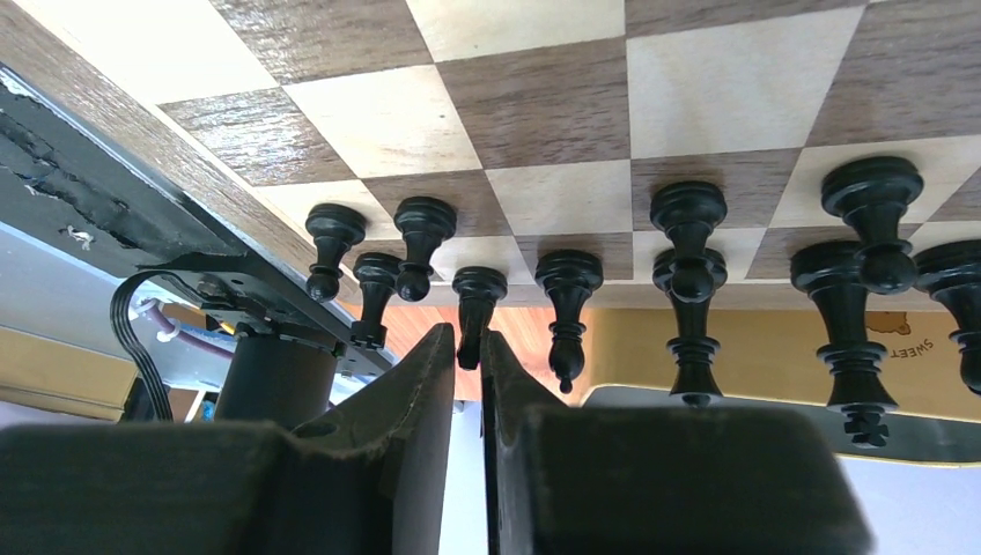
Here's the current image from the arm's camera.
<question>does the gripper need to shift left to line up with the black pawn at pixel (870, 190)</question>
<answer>No</answer>
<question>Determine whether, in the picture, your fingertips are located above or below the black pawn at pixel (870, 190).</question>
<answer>Below</answer>
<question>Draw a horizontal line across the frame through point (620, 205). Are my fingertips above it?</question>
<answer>No</answer>
